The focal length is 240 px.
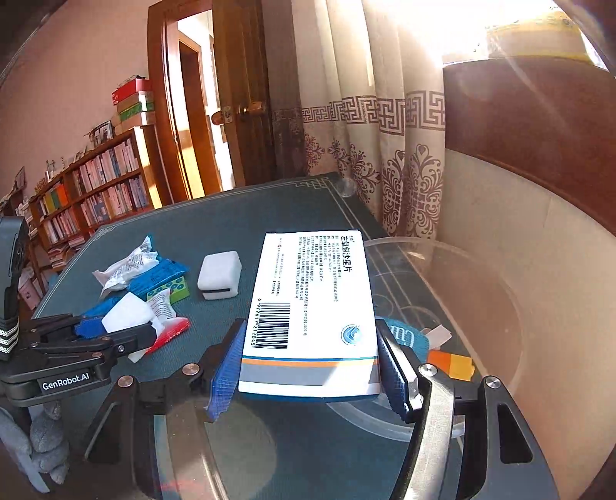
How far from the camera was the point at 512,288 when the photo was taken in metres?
0.18

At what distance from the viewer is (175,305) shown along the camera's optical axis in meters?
0.26

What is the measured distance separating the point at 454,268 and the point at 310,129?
1.987 ft

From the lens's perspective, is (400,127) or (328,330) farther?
(400,127)

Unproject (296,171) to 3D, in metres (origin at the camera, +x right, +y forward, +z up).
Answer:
(-0.054, 0.944, 0.375)

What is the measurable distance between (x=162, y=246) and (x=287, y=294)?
38.2 centimetres

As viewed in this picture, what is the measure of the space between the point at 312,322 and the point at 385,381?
44mm

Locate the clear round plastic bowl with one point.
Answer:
(501, 308)

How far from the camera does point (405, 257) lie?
0.27 m

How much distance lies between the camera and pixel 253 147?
0.74 metres

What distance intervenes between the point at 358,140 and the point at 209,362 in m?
0.38

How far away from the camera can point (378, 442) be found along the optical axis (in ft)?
0.42

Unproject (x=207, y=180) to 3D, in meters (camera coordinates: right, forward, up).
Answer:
(-1.075, 2.247, 0.855)

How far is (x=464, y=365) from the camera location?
13.5 cm

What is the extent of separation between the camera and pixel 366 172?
1.235ft

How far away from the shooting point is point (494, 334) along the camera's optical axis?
0.17m

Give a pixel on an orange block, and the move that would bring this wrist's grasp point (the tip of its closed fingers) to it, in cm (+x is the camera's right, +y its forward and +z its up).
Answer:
[451, 365], offset (10.2, 0.8, -4.0)

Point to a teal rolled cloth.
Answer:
(408, 339)

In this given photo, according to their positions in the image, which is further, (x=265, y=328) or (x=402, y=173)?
(x=402, y=173)

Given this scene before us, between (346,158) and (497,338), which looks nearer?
(497,338)
